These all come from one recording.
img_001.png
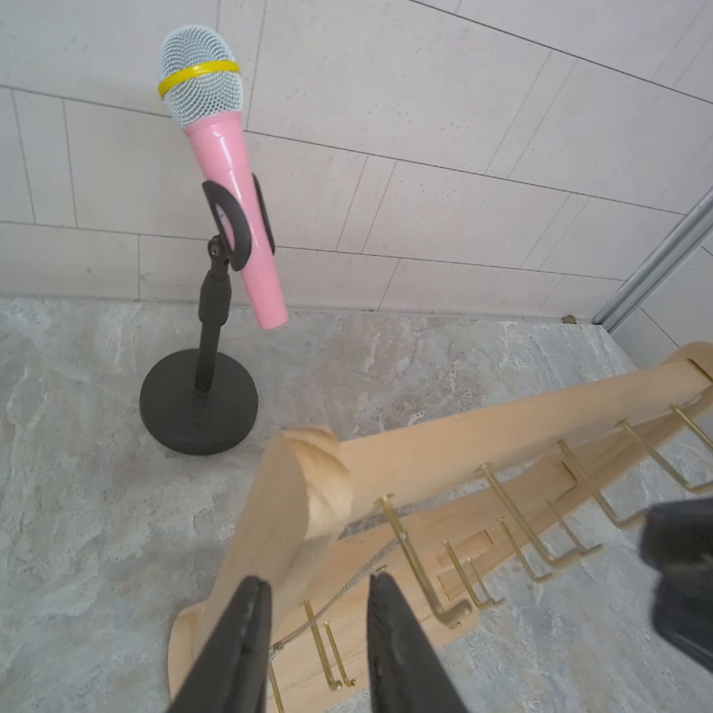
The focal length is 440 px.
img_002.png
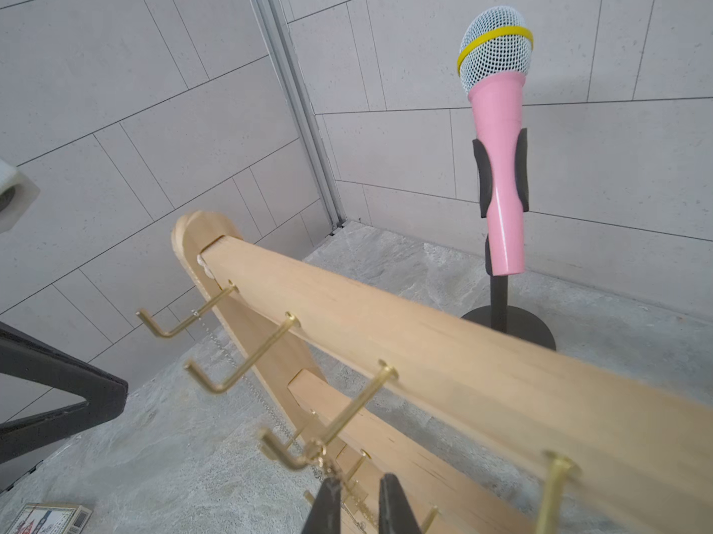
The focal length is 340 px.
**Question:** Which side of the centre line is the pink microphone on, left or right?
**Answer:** right

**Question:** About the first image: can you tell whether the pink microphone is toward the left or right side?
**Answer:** left

